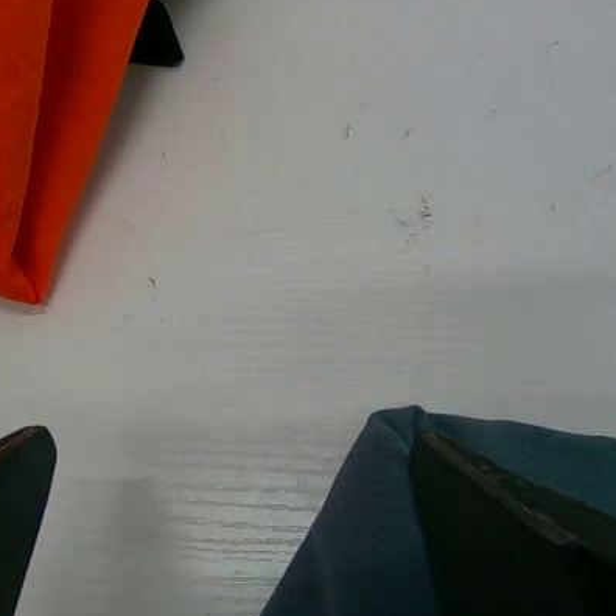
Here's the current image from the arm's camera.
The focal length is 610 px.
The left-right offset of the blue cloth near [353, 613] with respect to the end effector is 3.0 cm right.
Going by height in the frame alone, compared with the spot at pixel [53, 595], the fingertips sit higher.
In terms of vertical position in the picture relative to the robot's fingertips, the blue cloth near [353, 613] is further down.
